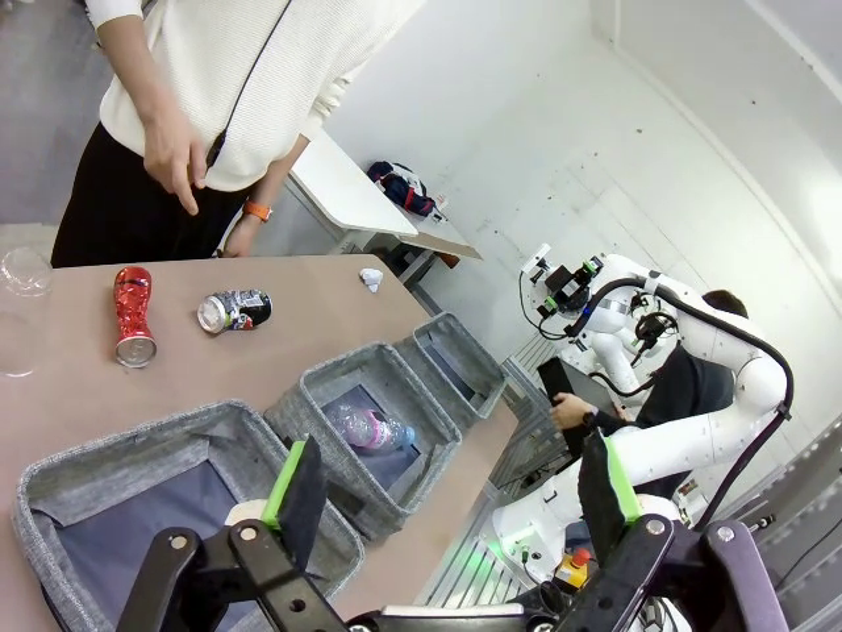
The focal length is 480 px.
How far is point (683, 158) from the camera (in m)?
3.191
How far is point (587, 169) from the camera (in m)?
3.489
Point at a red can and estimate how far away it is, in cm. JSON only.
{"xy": [133, 283], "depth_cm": 50.9}
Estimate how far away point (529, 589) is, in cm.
93.0
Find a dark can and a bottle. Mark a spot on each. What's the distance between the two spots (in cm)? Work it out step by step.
Dark can: pixel (238, 308), depth ≈ 65.3 cm
Bottle: pixel (370, 431), depth ≈ 65.7 cm
Offset across the image ≈ 25.8 cm
Depth offset = 65.7 − 65.3 = 0.4 cm
Straight-line distance = √(offset across the image² + depth offset²) = √(25.8² + 0.4²) = 25.8 cm
